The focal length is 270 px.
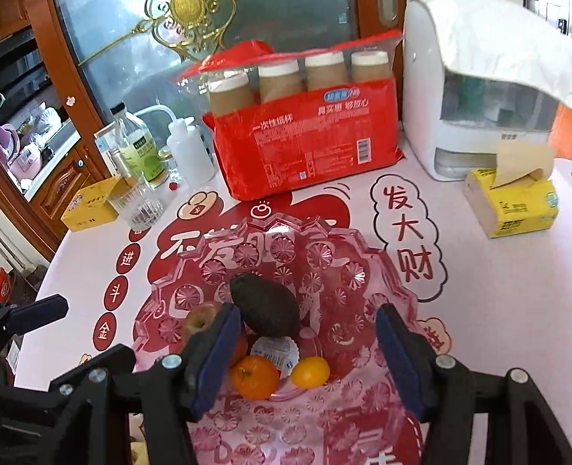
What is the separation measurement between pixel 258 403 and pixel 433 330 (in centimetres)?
19.9

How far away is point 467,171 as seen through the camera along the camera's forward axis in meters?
0.340

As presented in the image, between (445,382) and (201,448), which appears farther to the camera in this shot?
(201,448)

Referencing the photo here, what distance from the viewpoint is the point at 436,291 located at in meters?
0.272

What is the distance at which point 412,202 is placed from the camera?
364 millimetres

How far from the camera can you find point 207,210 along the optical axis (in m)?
0.443

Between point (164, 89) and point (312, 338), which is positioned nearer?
point (312, 338)

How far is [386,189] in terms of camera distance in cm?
39.1

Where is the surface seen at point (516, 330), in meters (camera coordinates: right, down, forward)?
(0.262, 0.112, 0.211)

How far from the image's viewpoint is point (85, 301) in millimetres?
369

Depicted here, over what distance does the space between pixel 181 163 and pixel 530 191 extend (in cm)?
57.0

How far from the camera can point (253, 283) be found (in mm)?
264

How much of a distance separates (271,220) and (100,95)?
55.7cm

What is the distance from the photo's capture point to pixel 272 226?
0.300 metres

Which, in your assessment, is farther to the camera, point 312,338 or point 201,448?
point 312,338

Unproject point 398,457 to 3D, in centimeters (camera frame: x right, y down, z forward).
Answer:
(10.0, 21.1, 17.0)

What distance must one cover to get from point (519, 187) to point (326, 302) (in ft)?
1.017

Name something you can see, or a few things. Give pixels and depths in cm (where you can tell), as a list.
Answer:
- red apple (198,318): 24.1 cm
- small yellow-orange fruit (310,372): 22.4 cm
- dark avocado (265,306): 25.1 cm
- pink glass fruit plate (351,287)
